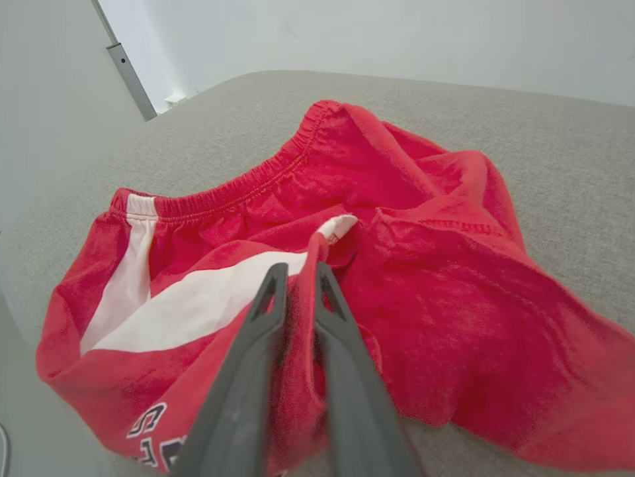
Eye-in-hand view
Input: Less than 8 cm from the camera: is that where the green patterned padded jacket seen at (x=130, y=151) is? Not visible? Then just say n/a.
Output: n/a
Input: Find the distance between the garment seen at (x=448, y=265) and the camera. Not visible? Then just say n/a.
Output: About 12.1 cm.
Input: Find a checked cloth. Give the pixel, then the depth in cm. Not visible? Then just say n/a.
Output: n/a
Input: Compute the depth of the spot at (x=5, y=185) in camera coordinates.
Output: About 81.1 cm.
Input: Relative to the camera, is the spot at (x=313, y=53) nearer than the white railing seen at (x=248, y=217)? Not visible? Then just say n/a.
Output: n/a
